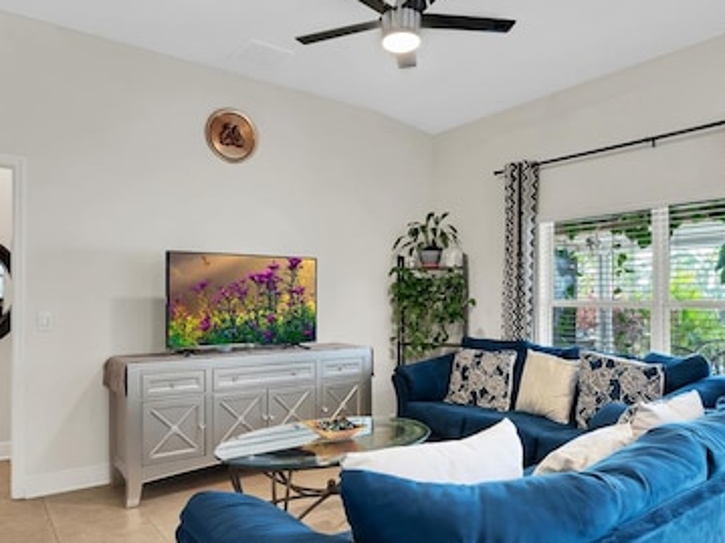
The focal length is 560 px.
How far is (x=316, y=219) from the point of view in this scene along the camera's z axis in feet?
15.7

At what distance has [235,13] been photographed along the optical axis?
136 inches

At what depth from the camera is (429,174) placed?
221 inches

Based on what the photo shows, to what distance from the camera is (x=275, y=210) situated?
458cm

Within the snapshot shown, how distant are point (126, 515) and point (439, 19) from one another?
3.19 m

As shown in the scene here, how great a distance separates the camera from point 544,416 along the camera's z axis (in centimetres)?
356

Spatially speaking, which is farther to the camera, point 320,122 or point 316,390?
point 320,122

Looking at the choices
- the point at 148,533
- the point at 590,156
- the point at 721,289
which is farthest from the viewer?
the point at 590,156

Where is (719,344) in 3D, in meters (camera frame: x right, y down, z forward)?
(2.32, 0.48, 3.54)

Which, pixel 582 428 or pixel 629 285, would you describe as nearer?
pixel 582 428

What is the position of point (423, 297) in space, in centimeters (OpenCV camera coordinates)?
(55, 25, 504)

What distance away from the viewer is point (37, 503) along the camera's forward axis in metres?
3.42

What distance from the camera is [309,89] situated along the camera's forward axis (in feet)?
15.4

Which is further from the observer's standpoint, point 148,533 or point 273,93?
point 273,93

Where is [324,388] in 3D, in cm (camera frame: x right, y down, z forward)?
(-27, 86, 408)

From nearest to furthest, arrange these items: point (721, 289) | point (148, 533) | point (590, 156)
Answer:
point (148, 533)
point (721, 289)
point (590, 156)

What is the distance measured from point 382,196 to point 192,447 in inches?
109

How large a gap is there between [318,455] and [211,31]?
276 cm

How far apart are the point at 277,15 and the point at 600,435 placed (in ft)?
9.80

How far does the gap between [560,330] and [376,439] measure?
7.74ft

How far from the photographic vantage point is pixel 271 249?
4.54 metres

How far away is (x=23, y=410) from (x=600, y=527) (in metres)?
3.53

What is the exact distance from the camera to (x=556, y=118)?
447cm
